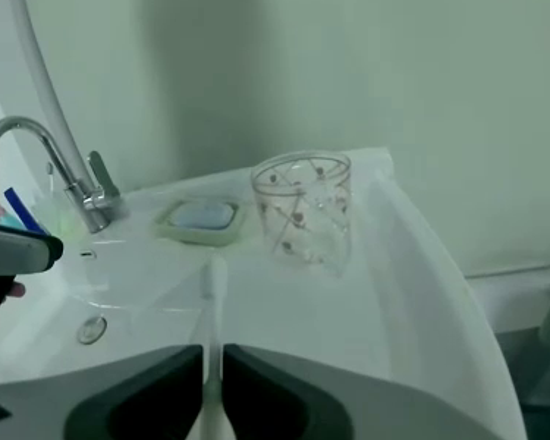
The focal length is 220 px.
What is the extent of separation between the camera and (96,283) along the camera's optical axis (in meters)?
0.335

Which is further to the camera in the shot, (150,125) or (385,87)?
(150,125)

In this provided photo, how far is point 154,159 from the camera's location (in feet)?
1.570

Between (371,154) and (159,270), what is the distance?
13.57 inches

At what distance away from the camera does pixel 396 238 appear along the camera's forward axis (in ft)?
0.682

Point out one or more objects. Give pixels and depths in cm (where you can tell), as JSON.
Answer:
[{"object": "clear patterned cup", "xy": [302, 207]}, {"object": "desk", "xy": [395, 273], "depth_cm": 18.1}, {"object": "green soap dish", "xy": [207, 219], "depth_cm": 27.3}, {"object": "white toothbrush", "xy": [207, 302]}]

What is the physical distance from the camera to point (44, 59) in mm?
334

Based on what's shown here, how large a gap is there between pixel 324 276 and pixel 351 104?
33.3 cm

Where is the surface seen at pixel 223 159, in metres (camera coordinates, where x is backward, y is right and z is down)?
(-0.466, -0.107, -0.134)

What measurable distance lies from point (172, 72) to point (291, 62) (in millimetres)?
236

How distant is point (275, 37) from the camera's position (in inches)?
13.43

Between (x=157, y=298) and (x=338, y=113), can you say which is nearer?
(x=157, y=298)

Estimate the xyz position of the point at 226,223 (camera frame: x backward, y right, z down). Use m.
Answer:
(-0.270, -0.059, 0.004)

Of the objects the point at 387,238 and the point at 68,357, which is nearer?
the point at 387,238

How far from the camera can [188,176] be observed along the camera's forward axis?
1.620 ft

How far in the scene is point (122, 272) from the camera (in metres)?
0.311

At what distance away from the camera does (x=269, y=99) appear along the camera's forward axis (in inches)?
15.65

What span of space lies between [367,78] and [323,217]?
1.081 ft
